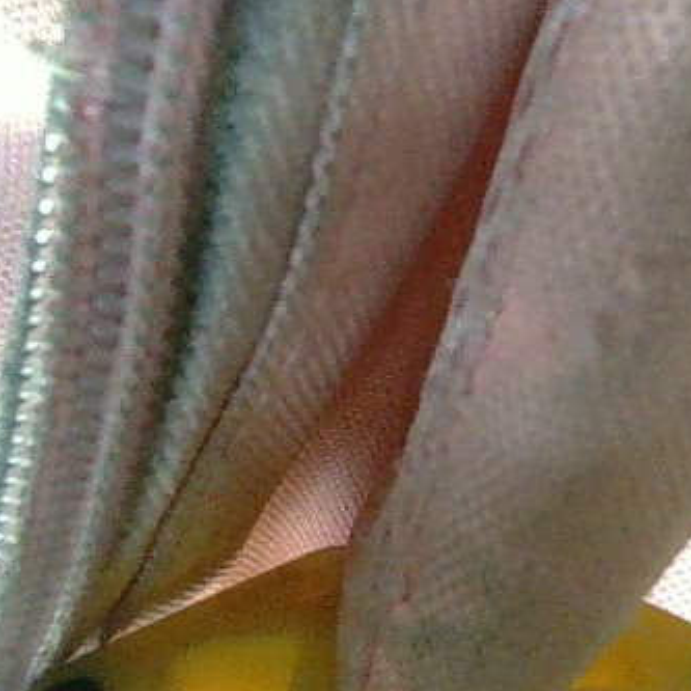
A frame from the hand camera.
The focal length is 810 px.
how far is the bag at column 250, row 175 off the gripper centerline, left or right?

Roughly 12 mm to the left.

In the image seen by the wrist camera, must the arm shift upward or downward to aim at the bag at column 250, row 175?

That's a move up.

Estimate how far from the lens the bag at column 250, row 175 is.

It's roughly 63 mm from the lens.

